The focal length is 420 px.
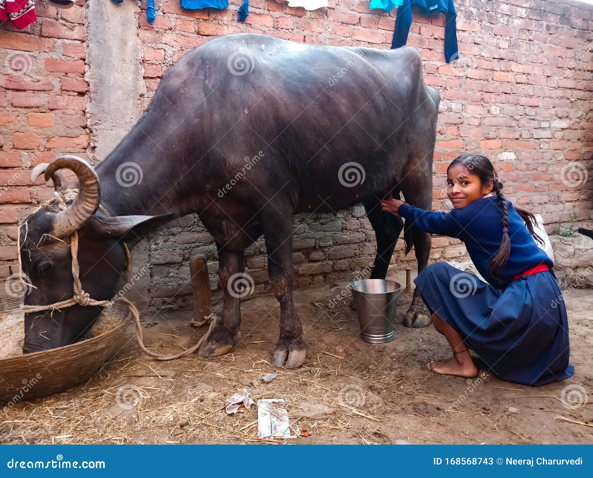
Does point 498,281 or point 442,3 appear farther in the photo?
point 442,3

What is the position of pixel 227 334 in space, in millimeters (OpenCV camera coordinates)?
(-560, 766, 3395)

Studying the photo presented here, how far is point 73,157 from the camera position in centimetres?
234

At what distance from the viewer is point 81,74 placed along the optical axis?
3.65m

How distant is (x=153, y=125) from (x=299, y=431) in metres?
2.17

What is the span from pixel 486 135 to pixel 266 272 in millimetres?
3568

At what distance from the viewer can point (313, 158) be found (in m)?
3.26

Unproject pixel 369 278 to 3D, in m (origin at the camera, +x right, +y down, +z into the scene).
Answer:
(0.87, 0.46, 4.99)

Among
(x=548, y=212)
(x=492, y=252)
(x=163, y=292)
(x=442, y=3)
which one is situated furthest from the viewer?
(x=548, y=212)

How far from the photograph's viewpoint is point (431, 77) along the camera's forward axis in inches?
206

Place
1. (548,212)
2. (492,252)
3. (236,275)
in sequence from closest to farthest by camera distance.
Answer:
(492,252) → (236,275) → (548,212)

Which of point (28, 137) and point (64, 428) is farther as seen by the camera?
point (28, 137)

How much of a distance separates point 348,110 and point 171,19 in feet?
6.30

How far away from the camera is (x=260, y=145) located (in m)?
2.96

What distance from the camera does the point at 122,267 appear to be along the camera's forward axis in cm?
283

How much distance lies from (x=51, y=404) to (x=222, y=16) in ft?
11.8

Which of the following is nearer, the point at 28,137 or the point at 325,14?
the point at 28,137

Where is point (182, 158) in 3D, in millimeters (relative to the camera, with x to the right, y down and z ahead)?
(-786, -553, 2904)

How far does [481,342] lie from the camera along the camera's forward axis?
2.68 meters

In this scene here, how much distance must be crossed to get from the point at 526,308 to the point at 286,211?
5.48 feet

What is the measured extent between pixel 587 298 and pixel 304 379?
12.3ft

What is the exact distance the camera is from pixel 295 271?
4832 mm

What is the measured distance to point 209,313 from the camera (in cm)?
380
